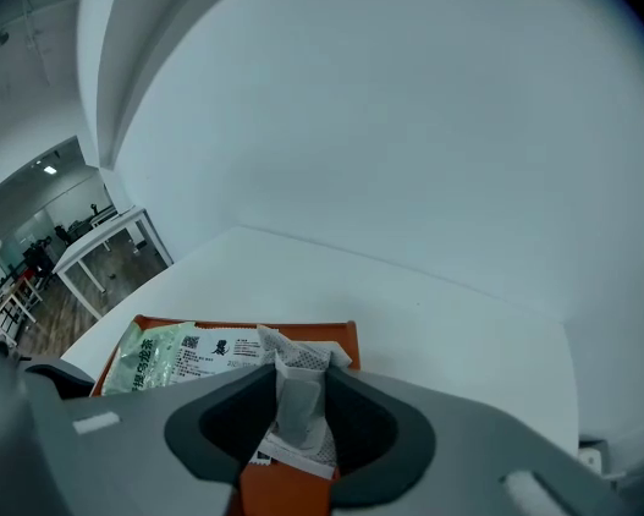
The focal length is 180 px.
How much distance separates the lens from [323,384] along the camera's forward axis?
8.6 centimetres

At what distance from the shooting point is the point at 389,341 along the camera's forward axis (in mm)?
209

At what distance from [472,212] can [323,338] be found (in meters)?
0.261

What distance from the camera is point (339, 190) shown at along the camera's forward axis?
0.316 m

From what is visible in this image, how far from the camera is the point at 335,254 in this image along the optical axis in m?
0.364

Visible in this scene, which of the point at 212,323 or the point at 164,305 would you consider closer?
the point at 212,323

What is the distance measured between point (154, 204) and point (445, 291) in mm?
1620

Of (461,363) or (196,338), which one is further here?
(461,363)

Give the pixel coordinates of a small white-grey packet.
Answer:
(292, 360)

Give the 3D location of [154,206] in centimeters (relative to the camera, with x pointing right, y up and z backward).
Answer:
(-117.9, 40.3, -101.0)

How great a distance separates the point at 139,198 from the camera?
3.952 ft

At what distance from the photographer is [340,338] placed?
0.137m

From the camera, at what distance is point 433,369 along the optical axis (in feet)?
0.567

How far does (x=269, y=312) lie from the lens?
0.260 m

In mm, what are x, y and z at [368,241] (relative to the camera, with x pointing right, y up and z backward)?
(85, 31, -338)

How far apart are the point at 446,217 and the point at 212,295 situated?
1.330 ft

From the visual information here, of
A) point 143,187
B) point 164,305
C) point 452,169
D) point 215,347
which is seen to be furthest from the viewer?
point 143,187

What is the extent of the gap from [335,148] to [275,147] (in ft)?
0.421
